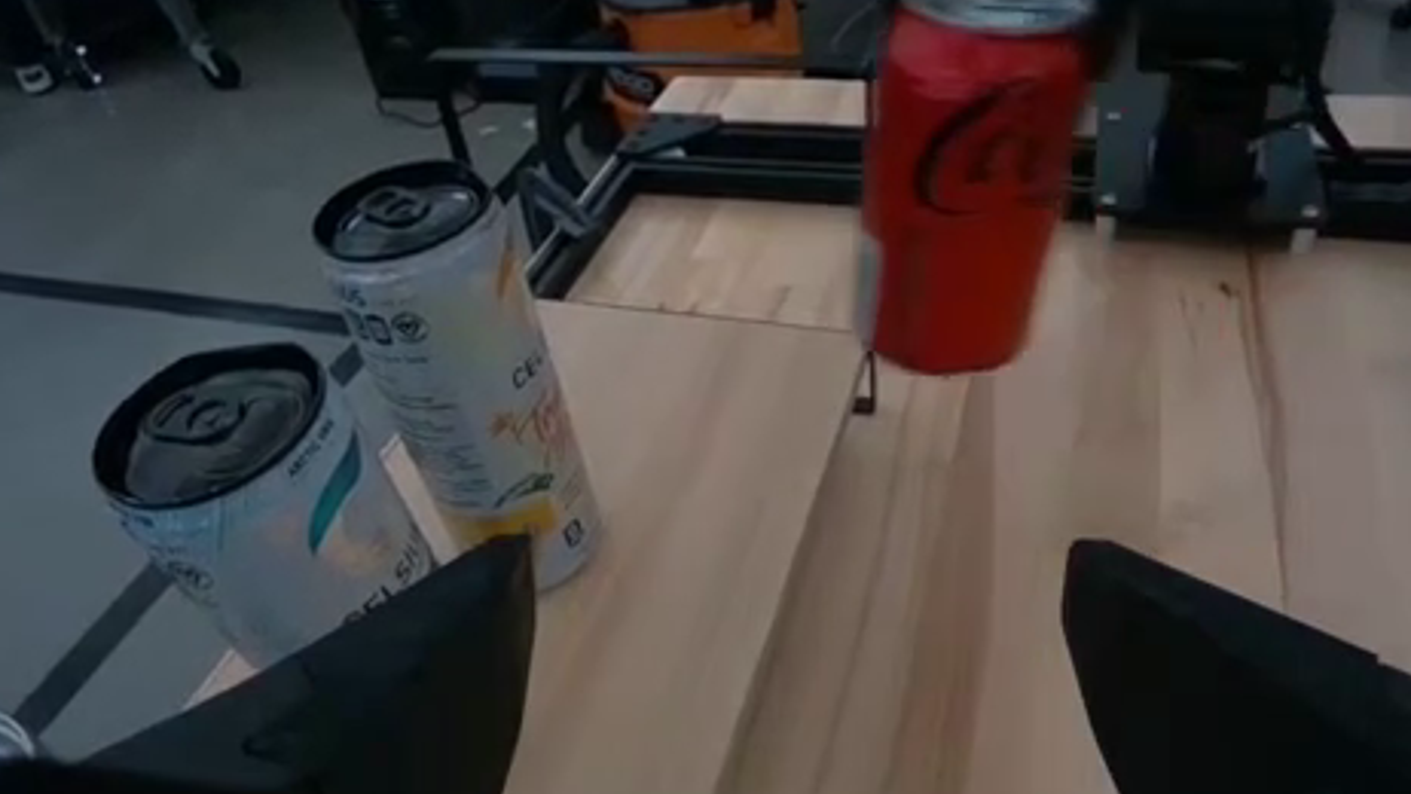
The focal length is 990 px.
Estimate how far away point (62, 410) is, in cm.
207.7
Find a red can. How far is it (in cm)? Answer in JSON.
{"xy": [984, 71], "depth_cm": 27.5}
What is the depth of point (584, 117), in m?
2.536
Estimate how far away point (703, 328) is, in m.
0.492
